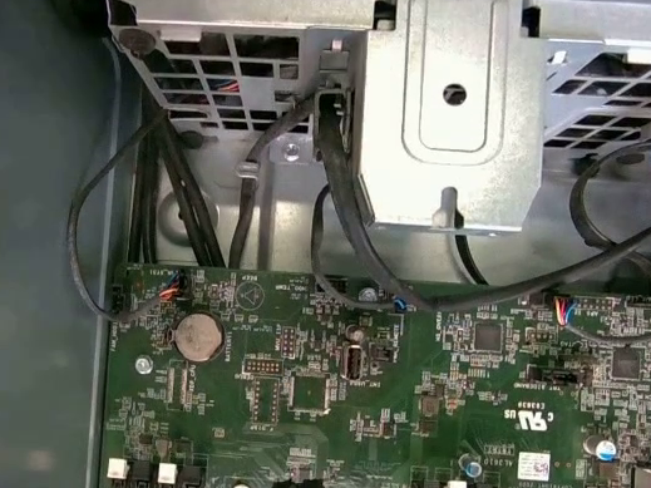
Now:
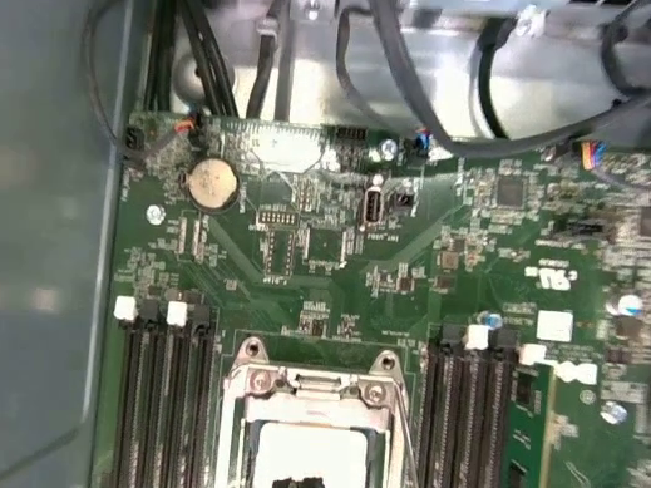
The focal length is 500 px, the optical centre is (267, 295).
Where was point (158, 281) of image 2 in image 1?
[149, 430]
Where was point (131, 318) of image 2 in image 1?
[123, 476]
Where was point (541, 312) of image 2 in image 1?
[520, 454]
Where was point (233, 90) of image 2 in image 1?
[217, 230]
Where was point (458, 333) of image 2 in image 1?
[439, 485]
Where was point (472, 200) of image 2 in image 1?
[451, 345]
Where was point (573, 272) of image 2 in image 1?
[551, 414]
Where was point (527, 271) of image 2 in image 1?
[506, 413]
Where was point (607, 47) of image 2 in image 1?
[577, 201]
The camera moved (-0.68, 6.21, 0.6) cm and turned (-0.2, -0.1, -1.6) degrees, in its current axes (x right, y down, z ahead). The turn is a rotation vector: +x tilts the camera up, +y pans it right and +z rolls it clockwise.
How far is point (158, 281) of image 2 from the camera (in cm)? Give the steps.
Match in image 1: (149, 430)
Lens distortion: small
With the camera's turn undone = (149, 430) rotated by (0.2, 0.1, 1.6) degrees = (146, 425)
Parallax in y = 425 − 281 = 144 px
Pixels from centre = 425 − 295 = 130 px
Depth = (focal length × move down − pixels from centre × move ahead) / parallax = (500 × 6.21 − 130 × 0.6) / 144 = (3105 − 78) / 144 = 3027 / 144 = 21.0 cm
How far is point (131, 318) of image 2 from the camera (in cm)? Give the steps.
Match in image 1: (123, 476)
Lens distortion: small
With the camera's turn undone = (123, 476) rotated by (0.2, 0.1, 1.6) degrees = (119, 470)
Parallax in y = 470 − 318 = 152 px
Pixels from centre = 470 − 295 = 175 px
Depth = (focal length × move down − pixels from centre × move ahead) / parallax = (500 × 6.21 − 175 × 0.6) / 152 = (3105 − 105) / 152 = 3000 / 152 = 19.7 cm
